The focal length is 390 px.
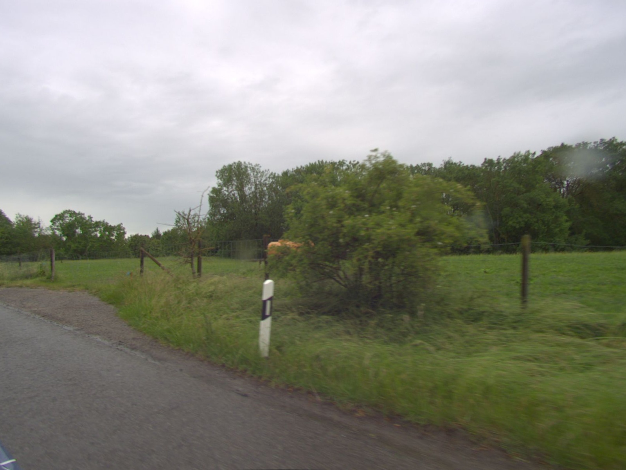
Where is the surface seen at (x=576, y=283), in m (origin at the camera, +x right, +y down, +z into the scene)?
(6.60, 1.19, 10.32)

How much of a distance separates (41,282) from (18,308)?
17.4 feet

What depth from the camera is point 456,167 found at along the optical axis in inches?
3051

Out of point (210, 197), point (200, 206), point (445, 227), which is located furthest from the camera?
point (210, 197)

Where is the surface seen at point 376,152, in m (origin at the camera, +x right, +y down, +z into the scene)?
(0.99, -1.27, 6.25)

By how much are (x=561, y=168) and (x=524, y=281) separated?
8051 cm

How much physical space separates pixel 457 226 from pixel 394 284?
1200 millimetres

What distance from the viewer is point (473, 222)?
19.4 ft

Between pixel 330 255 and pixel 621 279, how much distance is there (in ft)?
29.9

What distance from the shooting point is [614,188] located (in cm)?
8257

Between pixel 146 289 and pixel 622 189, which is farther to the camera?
pixel 622 189

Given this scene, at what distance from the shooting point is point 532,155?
220 ft

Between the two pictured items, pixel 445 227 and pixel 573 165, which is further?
pixel 573 165

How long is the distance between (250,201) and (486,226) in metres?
64.6

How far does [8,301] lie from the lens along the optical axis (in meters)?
10.0

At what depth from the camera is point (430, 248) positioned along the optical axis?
14.2 ft

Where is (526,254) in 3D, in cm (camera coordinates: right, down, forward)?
(261, 23, 499)

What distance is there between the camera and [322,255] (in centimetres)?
572

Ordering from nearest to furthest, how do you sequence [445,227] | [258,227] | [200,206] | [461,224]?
[445,227] < [461,224] < [200,206] < [258,227]

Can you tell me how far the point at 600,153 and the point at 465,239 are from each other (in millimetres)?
85626

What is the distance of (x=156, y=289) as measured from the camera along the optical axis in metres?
8.45

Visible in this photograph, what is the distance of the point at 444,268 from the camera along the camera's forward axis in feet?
15.2

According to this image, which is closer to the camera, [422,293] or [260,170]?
[422,293]
